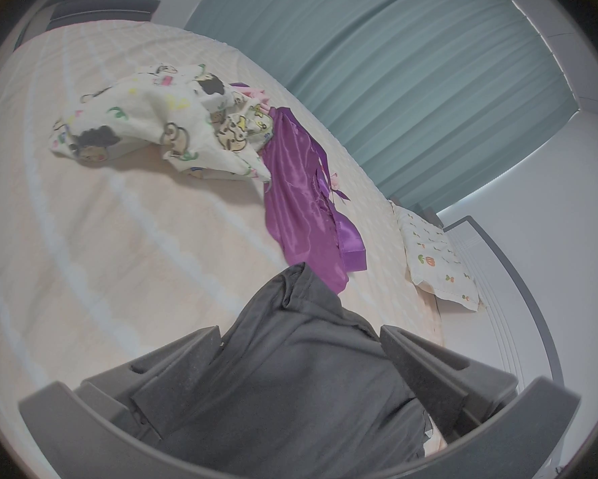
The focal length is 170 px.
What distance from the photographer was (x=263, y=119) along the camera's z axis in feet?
0.837

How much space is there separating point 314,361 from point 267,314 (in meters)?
0.073

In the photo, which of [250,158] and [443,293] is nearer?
[250,158]

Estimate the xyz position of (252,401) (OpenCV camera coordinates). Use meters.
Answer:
(-0.038, 0.132, 0.106)

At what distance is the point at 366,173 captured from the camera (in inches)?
53.82

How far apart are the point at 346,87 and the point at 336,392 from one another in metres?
1.614

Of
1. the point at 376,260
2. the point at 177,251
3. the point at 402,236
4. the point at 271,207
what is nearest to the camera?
the point at 177,251

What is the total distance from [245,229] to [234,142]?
11.8 centimetres

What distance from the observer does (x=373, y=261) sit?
1.335ft

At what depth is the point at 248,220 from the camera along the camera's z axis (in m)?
0.210

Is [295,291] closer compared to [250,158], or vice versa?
[295,291]

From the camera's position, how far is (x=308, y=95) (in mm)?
1159

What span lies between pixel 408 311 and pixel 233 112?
0.604m

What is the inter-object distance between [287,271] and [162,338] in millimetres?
134

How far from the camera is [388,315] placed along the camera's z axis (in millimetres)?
333

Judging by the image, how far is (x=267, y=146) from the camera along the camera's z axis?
269mm

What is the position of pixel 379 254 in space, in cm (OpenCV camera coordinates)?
(22.5, 4.1, 45.9)

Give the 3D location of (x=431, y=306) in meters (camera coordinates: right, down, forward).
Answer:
(0.609, 0.302, 0.650)

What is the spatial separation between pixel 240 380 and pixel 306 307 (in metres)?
0.096

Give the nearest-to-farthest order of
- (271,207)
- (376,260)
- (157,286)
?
(157,286) < (271,207) < (376,260)

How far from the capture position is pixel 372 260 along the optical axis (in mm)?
405

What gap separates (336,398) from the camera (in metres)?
0.151

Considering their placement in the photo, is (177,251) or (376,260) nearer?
(177,251)
